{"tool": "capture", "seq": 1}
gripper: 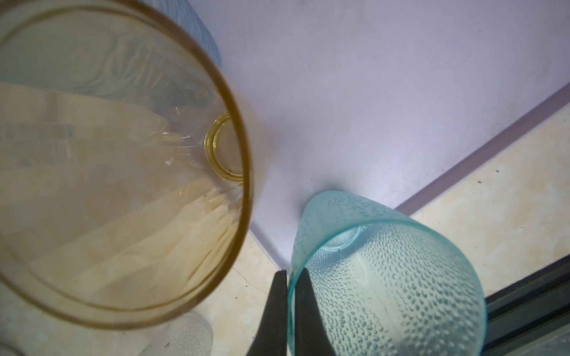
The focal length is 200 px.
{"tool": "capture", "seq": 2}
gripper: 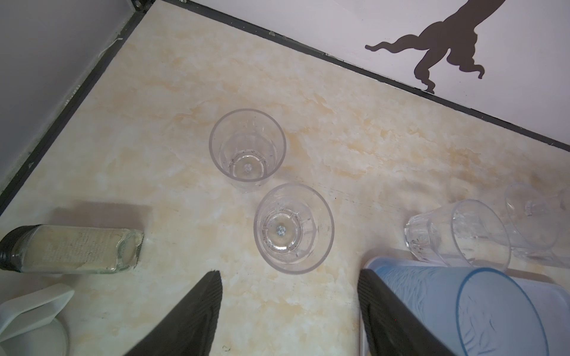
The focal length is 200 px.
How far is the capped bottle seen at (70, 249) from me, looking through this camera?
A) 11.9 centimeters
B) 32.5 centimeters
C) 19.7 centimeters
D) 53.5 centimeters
C) 19.7 centimeters
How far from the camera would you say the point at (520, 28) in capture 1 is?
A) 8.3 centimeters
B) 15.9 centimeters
B) 15.9 centimeters
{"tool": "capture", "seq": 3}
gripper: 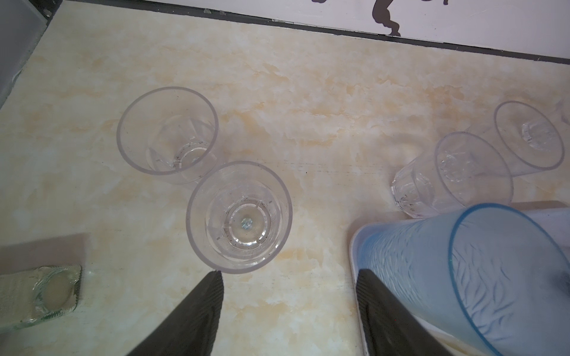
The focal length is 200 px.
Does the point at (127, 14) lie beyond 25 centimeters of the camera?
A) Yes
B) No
A) Yes
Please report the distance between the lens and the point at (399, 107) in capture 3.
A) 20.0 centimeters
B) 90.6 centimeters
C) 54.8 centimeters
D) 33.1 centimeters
D) 33.1 centimeters
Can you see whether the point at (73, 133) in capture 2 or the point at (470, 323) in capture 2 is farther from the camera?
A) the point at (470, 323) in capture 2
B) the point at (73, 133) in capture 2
B) the point at (73, 133) in capture 2
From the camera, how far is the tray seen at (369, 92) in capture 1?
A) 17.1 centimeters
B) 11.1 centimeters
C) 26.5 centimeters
A) 17.1 centimeters
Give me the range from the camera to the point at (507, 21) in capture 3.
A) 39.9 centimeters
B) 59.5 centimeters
A) 39.9 centimeters
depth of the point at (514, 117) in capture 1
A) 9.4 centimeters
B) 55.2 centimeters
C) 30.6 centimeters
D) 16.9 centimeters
D) 16.9 centimeters
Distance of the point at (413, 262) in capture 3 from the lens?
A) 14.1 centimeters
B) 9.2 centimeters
A) 14.1 centimeters
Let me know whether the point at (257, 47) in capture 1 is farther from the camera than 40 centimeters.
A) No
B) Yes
A) No
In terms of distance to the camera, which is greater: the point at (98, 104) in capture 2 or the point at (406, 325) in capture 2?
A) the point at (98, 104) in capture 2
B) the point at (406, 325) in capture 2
A) the point at (98, 104) in capture 2
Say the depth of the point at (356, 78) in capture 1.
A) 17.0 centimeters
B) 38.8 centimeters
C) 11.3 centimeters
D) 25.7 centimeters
A) 17.0 centimeters
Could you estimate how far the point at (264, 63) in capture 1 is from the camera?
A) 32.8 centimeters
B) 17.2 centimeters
B) 17.2 centimeters
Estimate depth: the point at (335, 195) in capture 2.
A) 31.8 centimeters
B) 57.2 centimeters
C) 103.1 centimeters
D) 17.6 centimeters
A) 31.8 centimeters
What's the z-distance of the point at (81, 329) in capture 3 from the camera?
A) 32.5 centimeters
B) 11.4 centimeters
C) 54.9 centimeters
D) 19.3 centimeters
D) 19.3 centimeters
